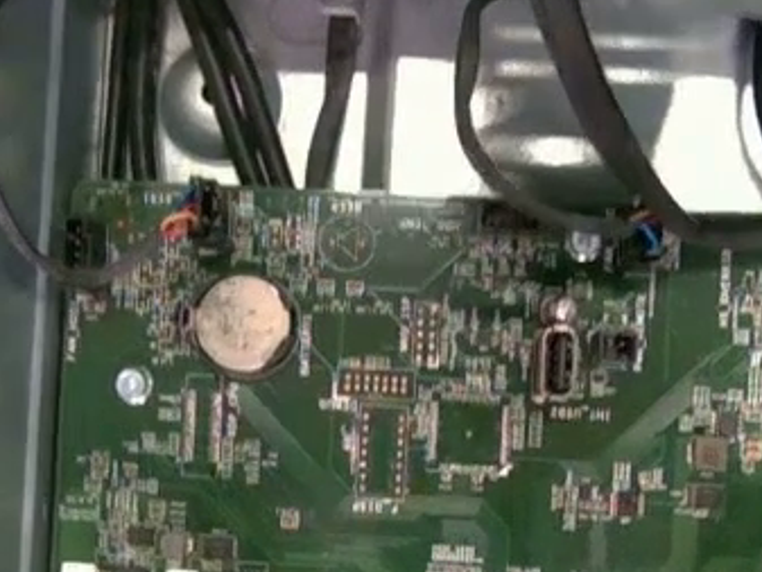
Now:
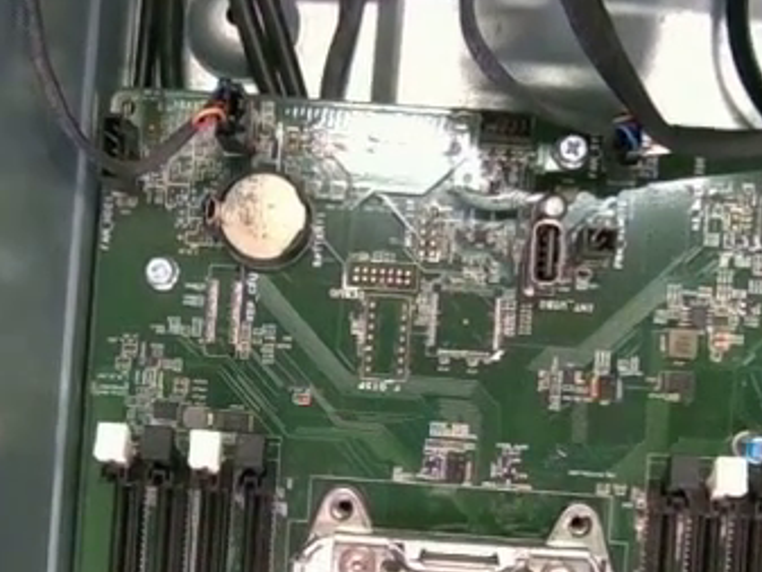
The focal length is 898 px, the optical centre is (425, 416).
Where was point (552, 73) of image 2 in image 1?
[560, 150]
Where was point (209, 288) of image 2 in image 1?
[185, 400]
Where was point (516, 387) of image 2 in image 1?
[526, 505]
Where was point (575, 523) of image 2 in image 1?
out of view
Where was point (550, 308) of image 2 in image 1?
[563, 417]
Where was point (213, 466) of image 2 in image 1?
out of view
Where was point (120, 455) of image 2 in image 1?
out of view
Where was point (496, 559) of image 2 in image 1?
out of view
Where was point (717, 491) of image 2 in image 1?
out of view
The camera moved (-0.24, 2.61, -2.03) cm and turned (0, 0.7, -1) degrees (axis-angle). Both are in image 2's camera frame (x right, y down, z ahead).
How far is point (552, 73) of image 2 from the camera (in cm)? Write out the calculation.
In image 1: (560, 150)
Lens distortion: small
Without the rotation = (560, 150) rotated by (0, -0.7, 1) degrees = (553, 153)
Shift in y = 153 − 73 = 80 px
Pixels from centre = 153 − 416 = -263 px
Depth = (focal length × move down − pixels from centre × move ahead) / shift = (898 × 2.61 − (-263) × (-2.03)) / 80 = (2343.78 − 533.89) / 80 = 1809.89 / 80 = 22.6 cm
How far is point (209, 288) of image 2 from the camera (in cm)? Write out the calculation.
In image 1: (185, 400)
Lens distortion: small
Without the rotation = (185, 400) rotated by (0, -0.7, 1) degrees = (174, 396)
Shift in y = 396 − 288 = 108 px
Pixels from centre = 396 − 416 = -20 px
Depth = (focal length × move down − pixels from centre × move ahead) / shift = (898 × 2.61 − (-20) × (-2.03)) / 108 = (2343.78 − 40.6) / 108 = 2303.18 / 108 = 21.3 cm
